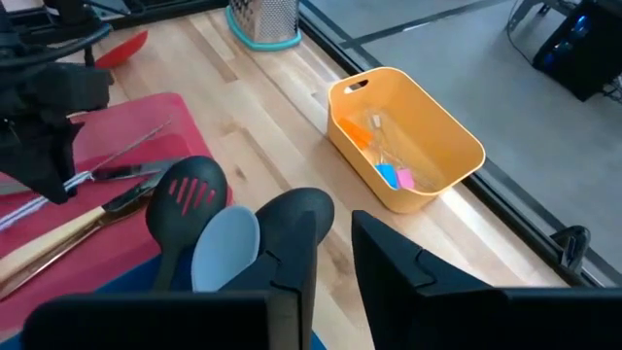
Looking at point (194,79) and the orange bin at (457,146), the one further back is point (194,79).
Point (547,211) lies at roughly 64 inches from the camera.
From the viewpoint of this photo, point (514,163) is 69 inches away.
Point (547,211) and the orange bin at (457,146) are 62 inches apart.
